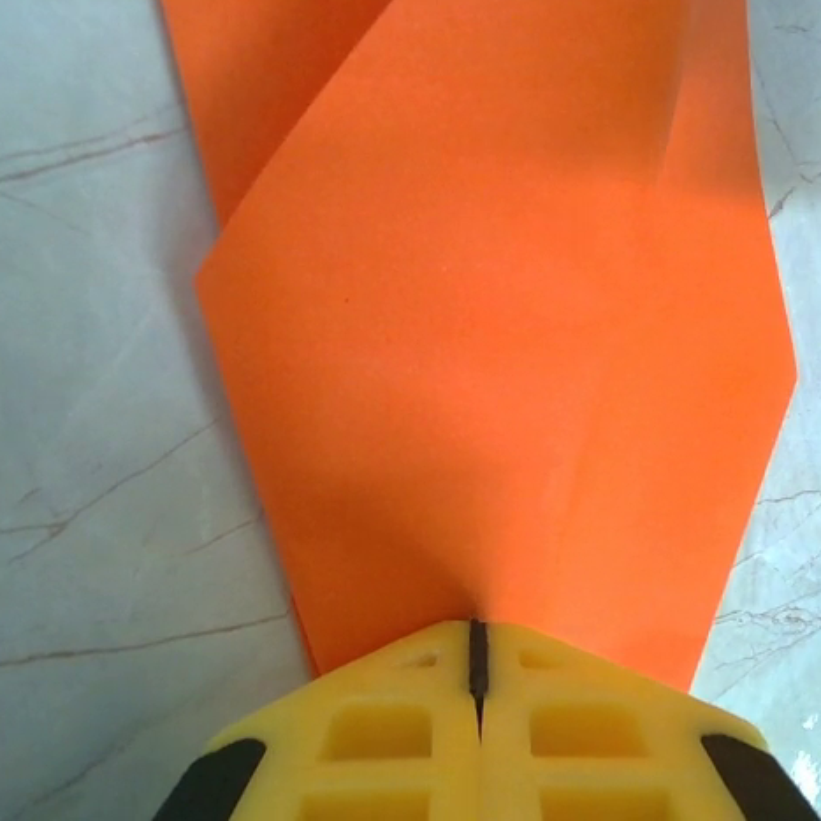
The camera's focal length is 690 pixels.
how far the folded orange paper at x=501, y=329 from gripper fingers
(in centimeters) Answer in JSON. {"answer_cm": 4.5}
